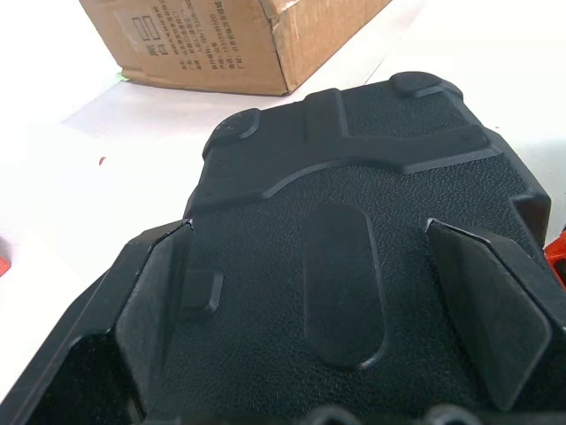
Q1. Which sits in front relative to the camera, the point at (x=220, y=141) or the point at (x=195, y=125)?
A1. point at (x=220, y=141)

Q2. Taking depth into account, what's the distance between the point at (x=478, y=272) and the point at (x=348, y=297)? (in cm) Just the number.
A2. 3.2

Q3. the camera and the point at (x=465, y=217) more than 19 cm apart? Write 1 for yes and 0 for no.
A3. 0

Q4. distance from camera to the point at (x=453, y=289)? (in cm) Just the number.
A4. 8.4

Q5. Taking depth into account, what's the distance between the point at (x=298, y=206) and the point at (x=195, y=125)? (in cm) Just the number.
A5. 22.0

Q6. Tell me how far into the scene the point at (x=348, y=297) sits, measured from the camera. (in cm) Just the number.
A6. 9.2

